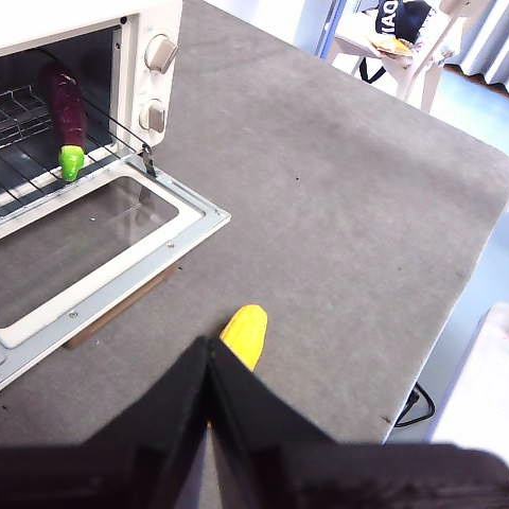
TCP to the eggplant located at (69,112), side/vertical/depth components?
Left: 0.141 m; up: 0.035 m; forward: 0.404 m.
